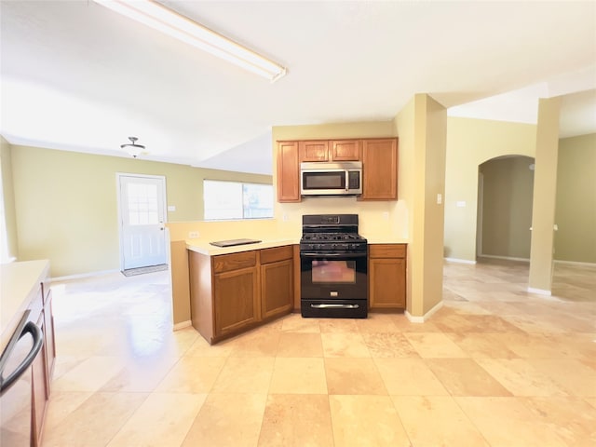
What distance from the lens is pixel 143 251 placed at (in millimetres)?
5289

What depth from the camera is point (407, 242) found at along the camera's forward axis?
2.66 metres

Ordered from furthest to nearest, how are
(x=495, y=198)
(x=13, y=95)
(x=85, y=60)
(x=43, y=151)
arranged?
1. (x=495, y=198)
2. (x=43, y=151)
3. (x=13, y=95)
4. (x=85, y=60)

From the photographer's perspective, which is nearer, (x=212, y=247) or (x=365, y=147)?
(x=212, y=247)

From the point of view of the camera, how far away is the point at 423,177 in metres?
2.50

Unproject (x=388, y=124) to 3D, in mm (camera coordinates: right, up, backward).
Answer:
(1200, 1311, -3100)

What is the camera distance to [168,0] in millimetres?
1310

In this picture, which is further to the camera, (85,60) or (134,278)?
(134,278)

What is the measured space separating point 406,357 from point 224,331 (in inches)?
64.1

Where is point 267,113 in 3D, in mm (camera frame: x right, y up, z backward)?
(-371, 1353, -2875)

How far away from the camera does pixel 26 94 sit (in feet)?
7.68

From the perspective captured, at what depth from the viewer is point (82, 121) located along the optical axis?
10.2 ft

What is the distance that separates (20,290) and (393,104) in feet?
11.0

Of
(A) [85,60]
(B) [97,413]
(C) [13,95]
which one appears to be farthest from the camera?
(C) [13,95]

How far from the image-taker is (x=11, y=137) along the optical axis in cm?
366

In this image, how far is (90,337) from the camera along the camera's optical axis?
236 centimetres

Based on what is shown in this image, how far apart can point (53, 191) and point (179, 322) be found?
3974mm

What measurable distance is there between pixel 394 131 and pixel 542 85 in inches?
84.0

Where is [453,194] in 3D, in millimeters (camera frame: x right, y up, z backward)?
(3505, 663, -5301)

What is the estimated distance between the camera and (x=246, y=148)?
4625 mm

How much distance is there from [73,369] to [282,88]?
301 centimetres

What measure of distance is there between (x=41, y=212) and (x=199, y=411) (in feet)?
16.3

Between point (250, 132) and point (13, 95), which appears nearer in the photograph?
point (13, 95)
